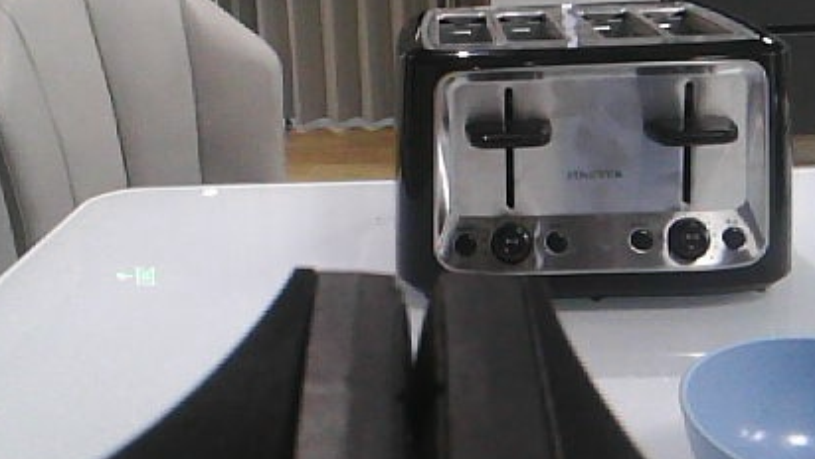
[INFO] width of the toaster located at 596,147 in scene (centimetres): 25.3
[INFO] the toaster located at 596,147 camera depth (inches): 24.8
